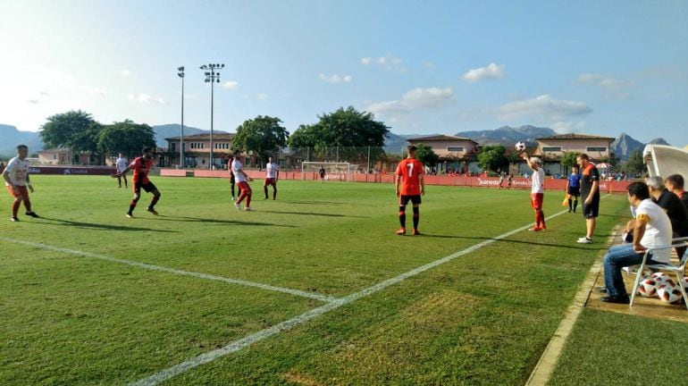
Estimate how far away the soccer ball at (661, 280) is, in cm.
537.1
